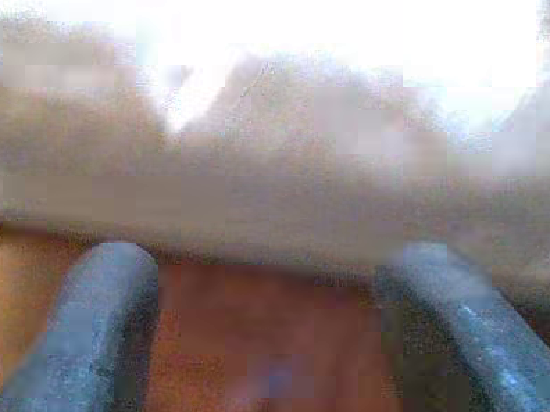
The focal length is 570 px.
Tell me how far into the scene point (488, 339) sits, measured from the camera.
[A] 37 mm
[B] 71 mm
B
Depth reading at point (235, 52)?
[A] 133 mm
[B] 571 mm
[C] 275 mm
C
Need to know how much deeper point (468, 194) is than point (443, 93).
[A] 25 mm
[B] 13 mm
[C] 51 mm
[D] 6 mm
C
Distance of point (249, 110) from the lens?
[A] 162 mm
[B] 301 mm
B
